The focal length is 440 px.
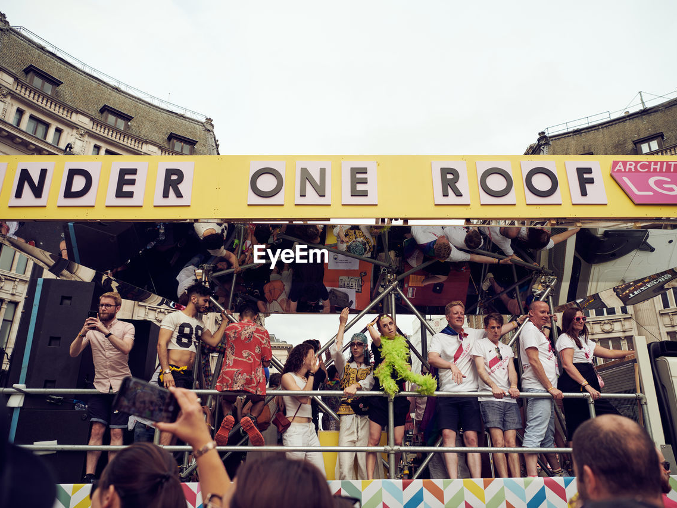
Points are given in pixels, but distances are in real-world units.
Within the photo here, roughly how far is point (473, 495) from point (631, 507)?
8.89 feet

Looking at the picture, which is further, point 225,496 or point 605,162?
point 605,162

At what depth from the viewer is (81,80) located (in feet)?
103

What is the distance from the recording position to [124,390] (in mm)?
1659

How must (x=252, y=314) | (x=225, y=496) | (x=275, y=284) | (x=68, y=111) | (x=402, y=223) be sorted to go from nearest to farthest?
(x=225, y=496)
(x=402, y=223)
(x=252, y=314)
(x=275, y=284)
(x=68, y=111)

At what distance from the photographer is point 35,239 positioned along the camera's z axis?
509cm

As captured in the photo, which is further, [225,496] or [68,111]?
[68,111]

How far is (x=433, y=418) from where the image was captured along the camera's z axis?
17.7 feet

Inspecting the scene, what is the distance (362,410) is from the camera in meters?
5.29

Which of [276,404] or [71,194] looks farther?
[276,404]

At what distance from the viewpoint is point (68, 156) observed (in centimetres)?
461

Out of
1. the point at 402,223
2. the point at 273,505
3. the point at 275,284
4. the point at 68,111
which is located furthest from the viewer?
the point at 68,111

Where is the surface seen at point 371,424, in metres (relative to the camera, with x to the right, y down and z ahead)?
(0.39, 1.96, 5.07)

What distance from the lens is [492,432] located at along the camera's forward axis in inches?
197

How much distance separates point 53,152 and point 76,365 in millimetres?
27893

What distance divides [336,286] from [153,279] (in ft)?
8.49

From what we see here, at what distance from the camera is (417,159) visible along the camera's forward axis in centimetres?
465

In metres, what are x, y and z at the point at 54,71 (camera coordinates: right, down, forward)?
(-18.99, -12.19, 30.14)

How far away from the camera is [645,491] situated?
5.73 ft

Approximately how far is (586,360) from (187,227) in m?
5.00

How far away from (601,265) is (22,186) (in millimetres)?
6967

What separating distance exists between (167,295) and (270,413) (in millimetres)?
2401

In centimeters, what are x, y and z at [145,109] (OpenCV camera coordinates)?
(-1479, -1110, 3439)
